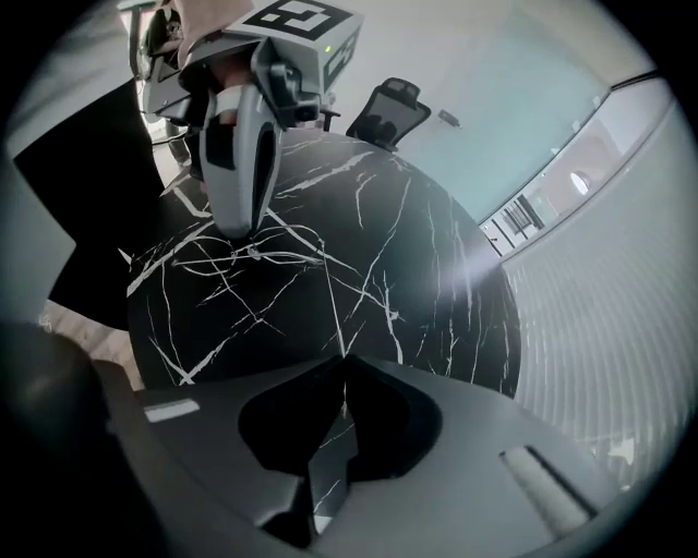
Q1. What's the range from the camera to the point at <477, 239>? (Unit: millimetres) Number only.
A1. 396

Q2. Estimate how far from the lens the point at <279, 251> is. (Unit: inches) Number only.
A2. 6.7

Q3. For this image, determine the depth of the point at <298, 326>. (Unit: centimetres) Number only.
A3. 14.1

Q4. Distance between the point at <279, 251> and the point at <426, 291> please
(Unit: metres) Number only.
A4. 0.198

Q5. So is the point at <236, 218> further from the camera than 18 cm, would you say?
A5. no

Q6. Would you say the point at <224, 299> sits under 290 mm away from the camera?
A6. yes

